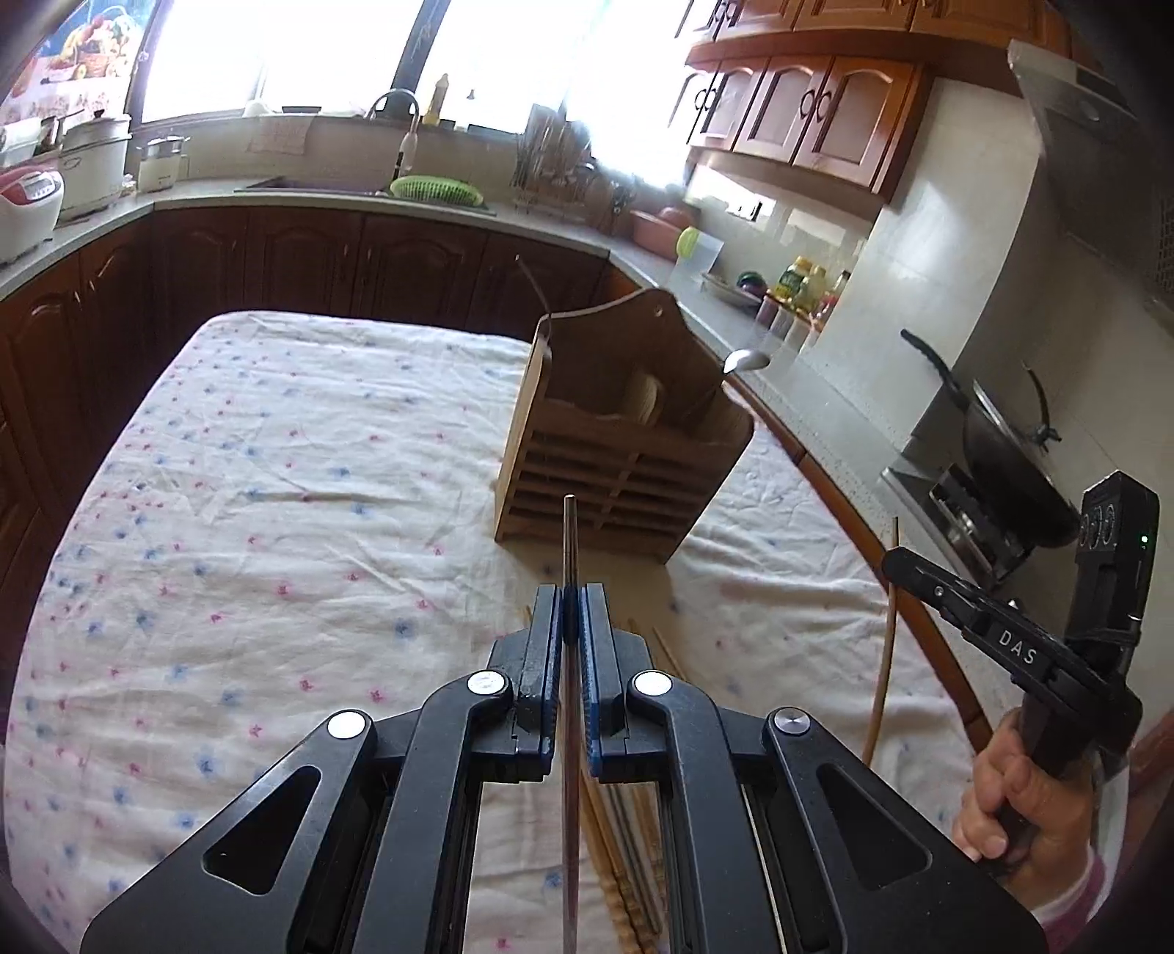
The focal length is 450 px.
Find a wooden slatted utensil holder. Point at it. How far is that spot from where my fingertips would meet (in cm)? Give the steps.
Where the fingertips would meet: pixel (563, 600), depth ≈ 13.1 cm
Wooden slatted utensil holder: pixel (625, 419), depth ≈ 26.2 cm
Ahead = object depth - fingertip depth = 26.2 - 13.1 = 13.1 cm
Right of the fingertips ≈ 3.6 cm
Down from the fingertips ≈ -7.1 cm
Total distance = √(ahead² + right² + down²) = √(13.1² + 3.6² + (-7.1)²) = 15.3 cm
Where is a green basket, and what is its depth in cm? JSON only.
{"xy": [438, 190], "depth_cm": 107.3}
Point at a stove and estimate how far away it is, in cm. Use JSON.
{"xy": [952, 508], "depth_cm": 53.3}
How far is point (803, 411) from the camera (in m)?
0.624
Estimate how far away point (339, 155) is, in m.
1.173
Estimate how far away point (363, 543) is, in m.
0.273
